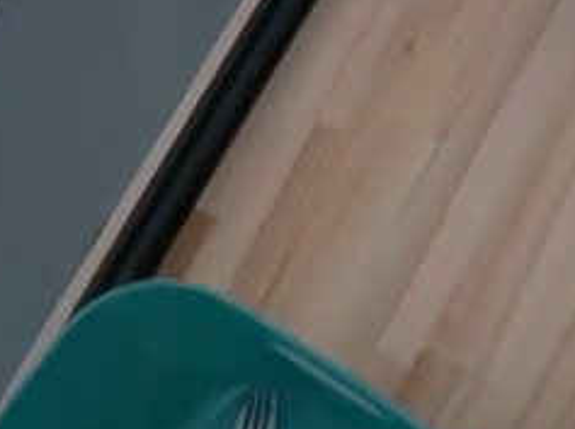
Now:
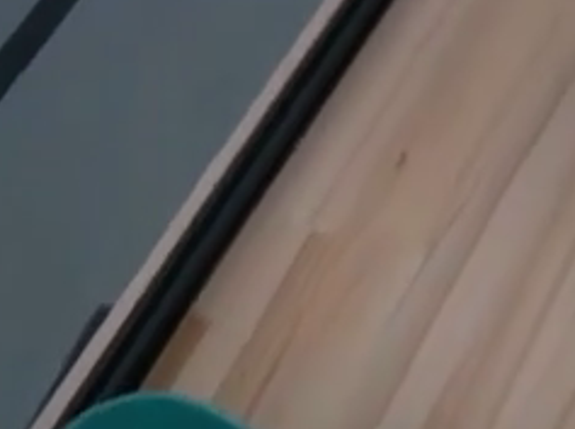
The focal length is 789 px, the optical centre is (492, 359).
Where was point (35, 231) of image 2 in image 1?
[39, 145]
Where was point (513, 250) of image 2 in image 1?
[527, 136]
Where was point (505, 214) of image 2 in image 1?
[519, 98]
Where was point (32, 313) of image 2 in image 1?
[42, 229]
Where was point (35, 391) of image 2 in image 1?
[50, 307]
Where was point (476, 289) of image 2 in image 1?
[490, 178]
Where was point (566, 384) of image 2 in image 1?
out of view
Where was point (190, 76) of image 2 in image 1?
out of view
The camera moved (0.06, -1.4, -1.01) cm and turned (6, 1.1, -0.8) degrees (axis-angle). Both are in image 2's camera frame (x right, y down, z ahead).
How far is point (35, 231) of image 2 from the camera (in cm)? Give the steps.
Match in image 1: (39, 145)
Lens distortion: small
With the camera's turn undone = (39, 145) rotated by (-6, -1.1, 0.8) degrees = (32, 223)
Parallax in y = 223 - 231 = -8 px, too small to triangulate
Estimated depth ≈ 139.9 cm
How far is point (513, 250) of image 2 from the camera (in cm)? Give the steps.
Match in image 1: (527, 136)
Lens distortion: small
With the camera's turn undone = (527, 136) rotated by (-6, -1.1, 0.8) degrees = (514, 223)
Parallax in y = 223 - 250 = -27 px
Pixels from centre = 223 - 359 = -136 px
Depth = (focal length · move down - pixels from centre · move ahead) / parallax = (789 · (-1.4) - (-136) · (-1.01)) / (-27) = (-1104.6 - 137.36) / (-27) = -1241.96 / (-27) = 46.0 cm
